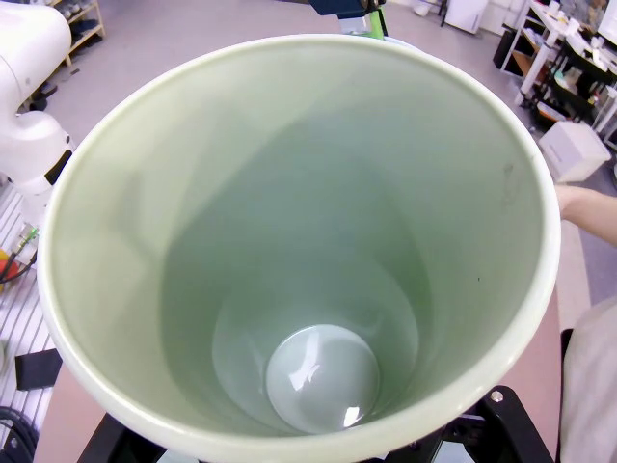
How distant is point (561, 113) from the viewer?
1992mm

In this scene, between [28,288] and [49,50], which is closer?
[49,50]

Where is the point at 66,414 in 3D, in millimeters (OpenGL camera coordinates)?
(-271, -191, -280)

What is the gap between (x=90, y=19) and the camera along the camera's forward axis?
2.137m

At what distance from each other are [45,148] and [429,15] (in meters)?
3.605

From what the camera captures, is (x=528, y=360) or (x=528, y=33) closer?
(x=528, y=360)

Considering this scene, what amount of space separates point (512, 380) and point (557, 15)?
275.4 centimetres

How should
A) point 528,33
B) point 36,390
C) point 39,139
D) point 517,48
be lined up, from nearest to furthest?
1. point 39,139
2. point 36,390
3. point 528,33
4. point 517,48

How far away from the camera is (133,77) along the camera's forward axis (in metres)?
1.969

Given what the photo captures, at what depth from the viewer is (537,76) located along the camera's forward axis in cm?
195.4

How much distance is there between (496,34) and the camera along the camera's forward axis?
287.4 centimetres

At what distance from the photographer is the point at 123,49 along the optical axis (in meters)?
2.180

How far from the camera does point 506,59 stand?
7.677 feet

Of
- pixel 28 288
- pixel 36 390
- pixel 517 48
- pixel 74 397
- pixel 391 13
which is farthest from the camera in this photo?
pixel 391 13

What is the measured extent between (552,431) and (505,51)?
300.4 centimetres

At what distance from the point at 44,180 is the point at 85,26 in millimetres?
2927

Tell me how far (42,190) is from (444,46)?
3029 mm

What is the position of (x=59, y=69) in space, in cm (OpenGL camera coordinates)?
(-205.8, 137.2, -205.5)

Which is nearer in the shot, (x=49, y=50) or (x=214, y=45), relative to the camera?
(x=49, y=50)

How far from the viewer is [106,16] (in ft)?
8.346

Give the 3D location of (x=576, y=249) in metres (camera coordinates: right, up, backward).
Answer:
(1.413, -0.052, -1.504)

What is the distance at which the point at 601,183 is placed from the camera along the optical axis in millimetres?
1881

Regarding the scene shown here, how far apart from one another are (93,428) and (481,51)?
344.3cm
